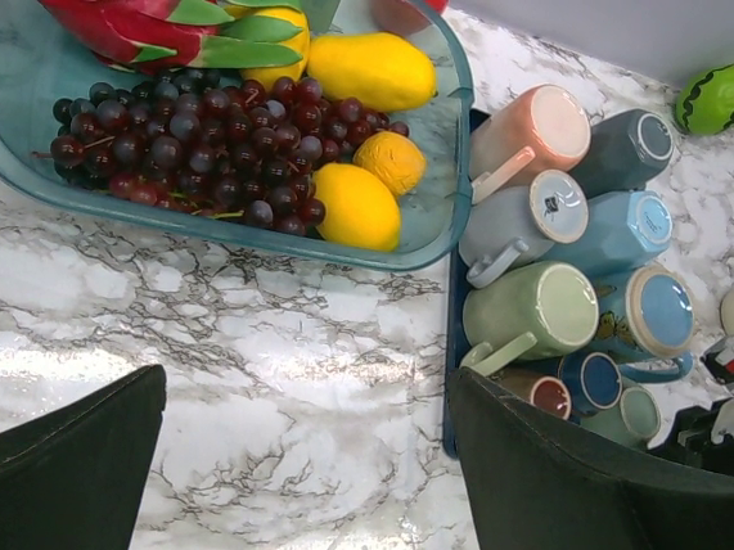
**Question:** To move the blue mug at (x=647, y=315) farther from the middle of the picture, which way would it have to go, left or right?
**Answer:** right

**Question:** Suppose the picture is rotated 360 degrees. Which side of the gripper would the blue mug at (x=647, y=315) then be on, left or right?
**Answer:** right

